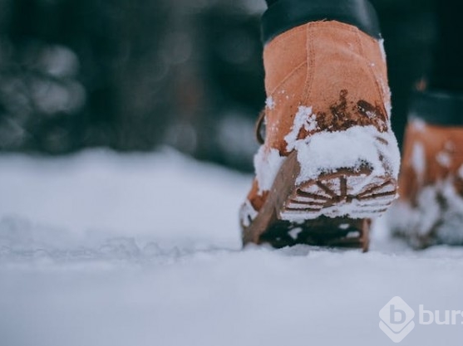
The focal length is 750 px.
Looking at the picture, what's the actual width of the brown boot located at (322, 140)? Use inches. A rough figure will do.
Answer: 4 in
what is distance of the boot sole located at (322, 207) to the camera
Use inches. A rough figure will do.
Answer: 20 in
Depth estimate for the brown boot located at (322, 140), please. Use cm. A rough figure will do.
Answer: 50 cm
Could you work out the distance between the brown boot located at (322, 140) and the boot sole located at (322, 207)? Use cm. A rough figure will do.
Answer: 5 cm
